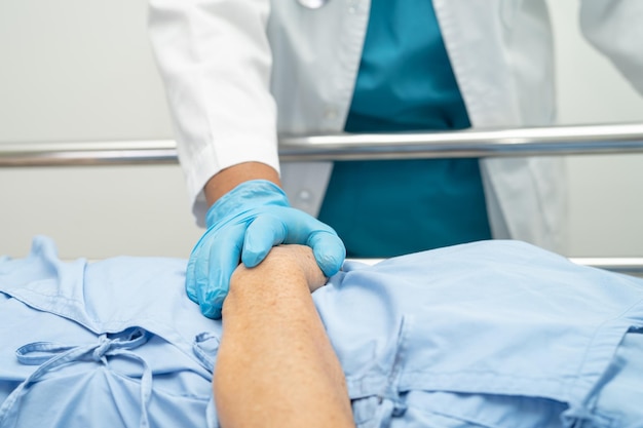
Prompt: Tell me the distance from the viewpoint to the blue latex glove.
Response: 71.0 cm

Prompt: I need the depth offset of the spot at pixel (0, 155) relative to the spot at pixel (278, 316), please.
Response: 38.0 cm

Prompt: distance from camera to the spot at pixel (8, 323)?
Response: 71.6 cm

Prompt: What is the distance between the camera and the spot at pixel (411, 354)?
Response: 63.1 cm

Prompt: How distant is the blue latex glove at (252, 239) from the spot at pixel (411, 354)?
Response: 16.6 cm

Prompt: How far are the spot at pixel (278, 316) and the spot at pixel (0, 155) from each other?
Response: 53.3 cm

